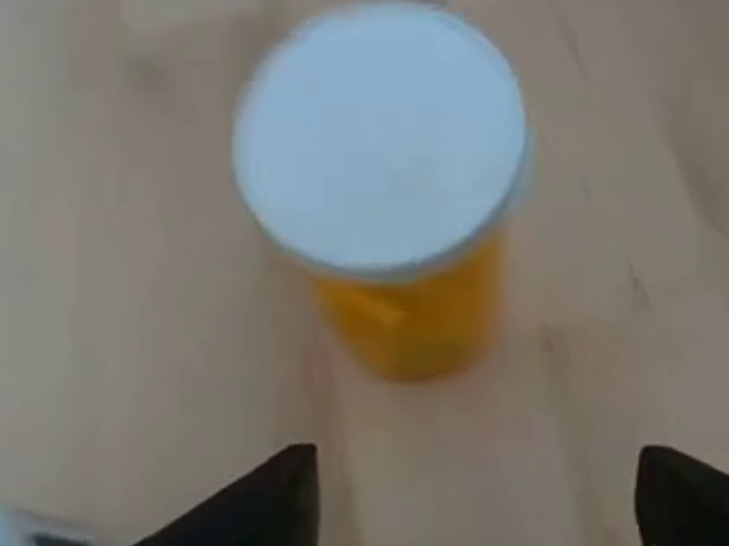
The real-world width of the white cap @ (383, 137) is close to 4.5 centimetres.
